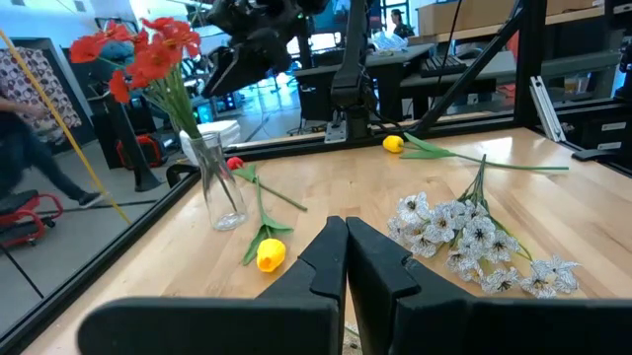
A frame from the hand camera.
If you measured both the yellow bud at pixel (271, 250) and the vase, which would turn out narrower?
yellow bud

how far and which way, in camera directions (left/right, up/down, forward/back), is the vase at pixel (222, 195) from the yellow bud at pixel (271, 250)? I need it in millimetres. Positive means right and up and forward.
-93, 57, 127

